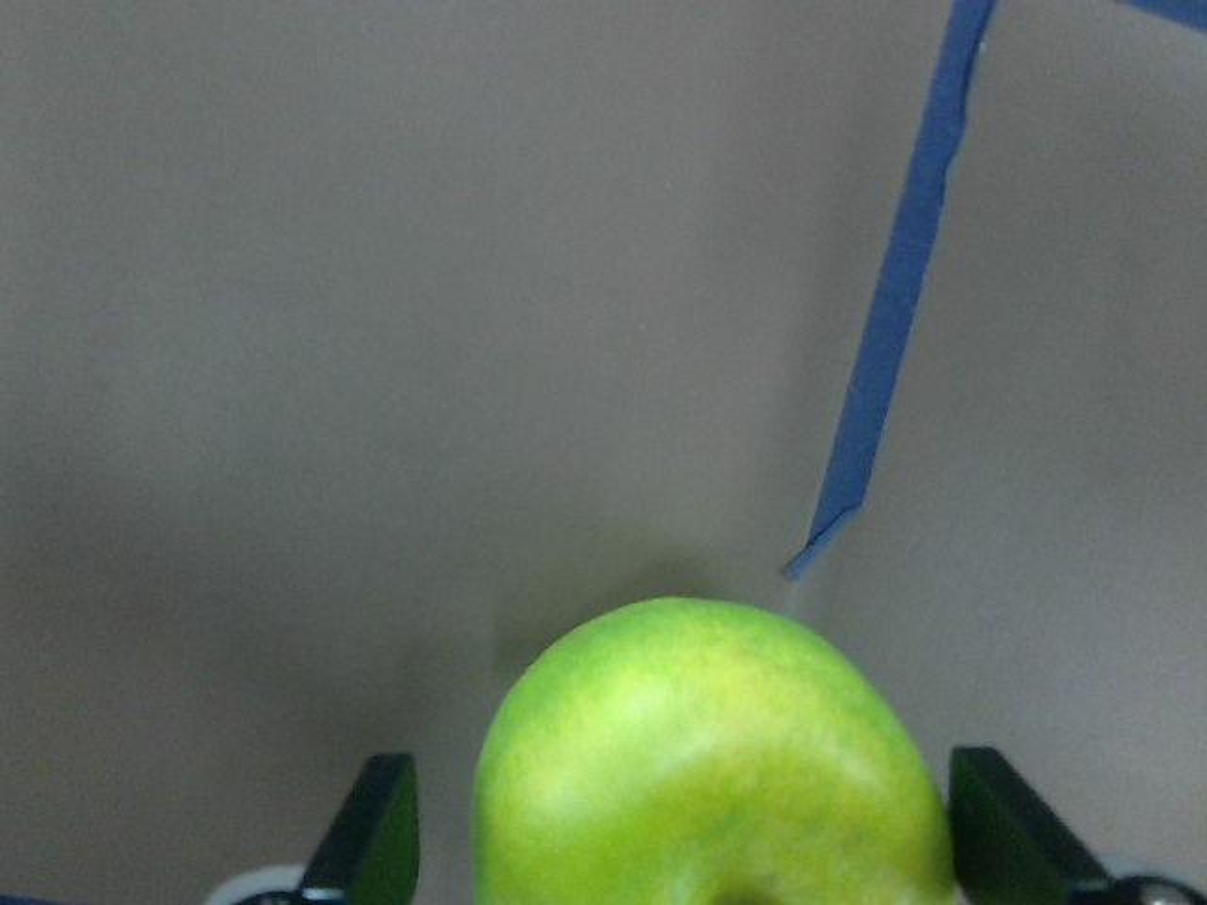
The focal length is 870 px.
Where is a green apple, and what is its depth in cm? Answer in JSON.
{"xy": [689, 753], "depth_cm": 13.1}
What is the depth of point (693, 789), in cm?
13.0
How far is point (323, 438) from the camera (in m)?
0.171
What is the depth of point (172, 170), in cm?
16.2
